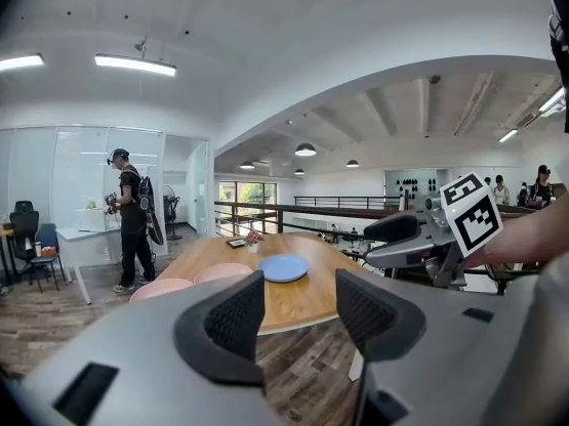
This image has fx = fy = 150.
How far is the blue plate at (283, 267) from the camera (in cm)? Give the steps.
Real size ≈ 23.6 cm
Edges: (257, 268), (308, 268)
Size in pixels = 308 − 257 = 51 px
Depth = focal length × real size ÷ size in pixels = 150 × 23.6 ÷ 51 = 69.4 cm
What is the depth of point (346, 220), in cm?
624.5
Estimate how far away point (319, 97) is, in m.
1.44
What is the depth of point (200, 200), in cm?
316.9
